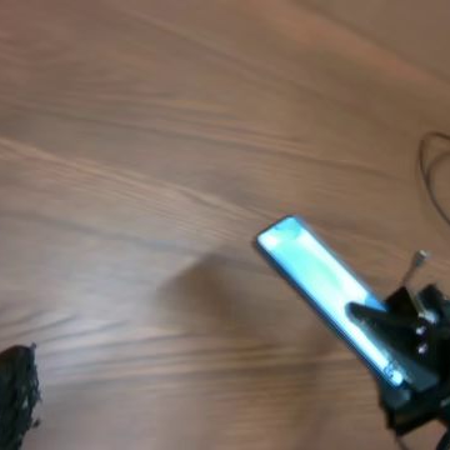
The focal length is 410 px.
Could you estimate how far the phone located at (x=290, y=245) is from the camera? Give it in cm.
34
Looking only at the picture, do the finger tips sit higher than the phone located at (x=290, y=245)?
no
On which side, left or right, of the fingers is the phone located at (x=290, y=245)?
right
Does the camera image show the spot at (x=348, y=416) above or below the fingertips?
below
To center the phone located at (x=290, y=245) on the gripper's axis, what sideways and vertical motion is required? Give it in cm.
right: 4, down: 9
